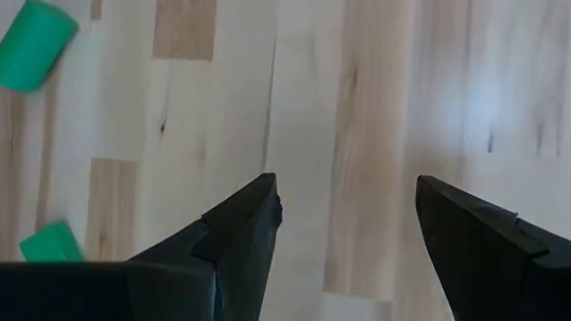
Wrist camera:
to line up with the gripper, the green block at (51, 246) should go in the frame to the right.
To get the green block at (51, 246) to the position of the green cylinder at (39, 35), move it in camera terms 0.2 cm left, 14.6 cm up and 0.8 cm back.
